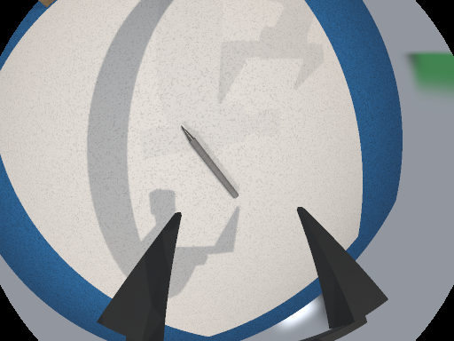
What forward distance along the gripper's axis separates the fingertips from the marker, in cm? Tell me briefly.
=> 11 centimetres in the pointing direction.
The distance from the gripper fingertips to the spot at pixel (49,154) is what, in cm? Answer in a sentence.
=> The fingertips are 34 centimetres from the spot at pixel (49,154).
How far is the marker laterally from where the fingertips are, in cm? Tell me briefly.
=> About 4 centimetres left.
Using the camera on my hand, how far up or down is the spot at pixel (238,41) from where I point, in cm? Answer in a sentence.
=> Moving 19 centimetres up aligns it.
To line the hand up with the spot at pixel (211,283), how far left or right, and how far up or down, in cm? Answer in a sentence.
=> 5 centimetres left and 31 centimetres down should do it.
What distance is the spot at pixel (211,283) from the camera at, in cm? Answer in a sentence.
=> It's 33 centimetres away.
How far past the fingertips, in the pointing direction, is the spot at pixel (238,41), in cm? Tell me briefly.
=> Still 19 centimetres.
